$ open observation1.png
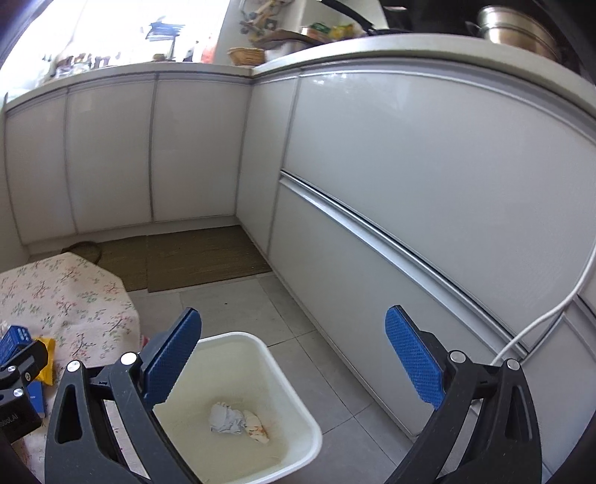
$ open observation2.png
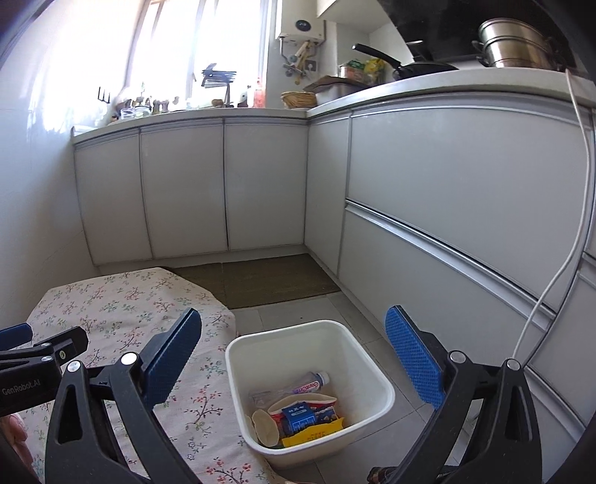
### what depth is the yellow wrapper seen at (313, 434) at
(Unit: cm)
31.4

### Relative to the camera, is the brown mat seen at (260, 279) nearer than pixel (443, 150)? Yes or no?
No

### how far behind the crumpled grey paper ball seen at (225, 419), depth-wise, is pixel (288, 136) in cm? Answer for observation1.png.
25.6

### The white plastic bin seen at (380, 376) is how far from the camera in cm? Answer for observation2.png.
29.1

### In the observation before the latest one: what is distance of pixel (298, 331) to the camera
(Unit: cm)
66.1

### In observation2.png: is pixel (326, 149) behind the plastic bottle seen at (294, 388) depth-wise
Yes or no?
Yes

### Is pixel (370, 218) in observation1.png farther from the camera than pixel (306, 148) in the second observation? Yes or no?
No

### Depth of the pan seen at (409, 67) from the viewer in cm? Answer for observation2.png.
51.1

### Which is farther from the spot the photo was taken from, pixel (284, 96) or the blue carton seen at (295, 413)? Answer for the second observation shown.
pixel (284, 96)

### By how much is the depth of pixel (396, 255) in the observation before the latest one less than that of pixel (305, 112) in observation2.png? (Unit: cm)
59.6

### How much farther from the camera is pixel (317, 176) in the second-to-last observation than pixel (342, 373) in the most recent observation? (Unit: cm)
11.8

